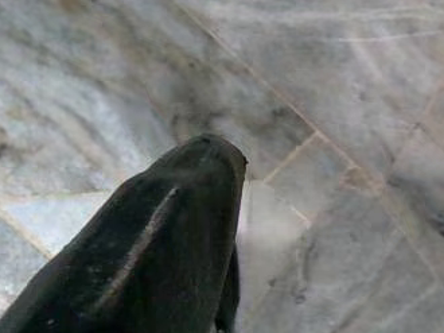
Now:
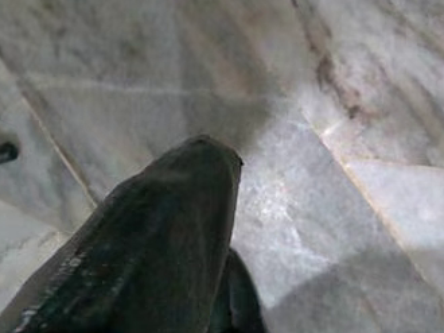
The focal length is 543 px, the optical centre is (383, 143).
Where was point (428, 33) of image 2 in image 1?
[74, 60]
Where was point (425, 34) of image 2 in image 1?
[71, 61]
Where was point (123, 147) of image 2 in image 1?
out of view
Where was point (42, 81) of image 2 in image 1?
out of view
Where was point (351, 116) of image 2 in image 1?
out of view
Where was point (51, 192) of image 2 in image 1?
out of view
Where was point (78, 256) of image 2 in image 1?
on the gripper
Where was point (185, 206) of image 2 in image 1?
on the gripper
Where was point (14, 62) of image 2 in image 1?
out of view
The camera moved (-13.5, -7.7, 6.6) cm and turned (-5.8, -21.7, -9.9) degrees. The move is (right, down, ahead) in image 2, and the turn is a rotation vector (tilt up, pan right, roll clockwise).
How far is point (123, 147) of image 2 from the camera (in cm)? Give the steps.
Match in image 1: out of view, so can't triangulate
Depth by eye ≈ 71.1 cm
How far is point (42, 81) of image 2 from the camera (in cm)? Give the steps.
Match in image 1: out of view, so can't triangulate
Depth by eye ≈ 73.1 cm
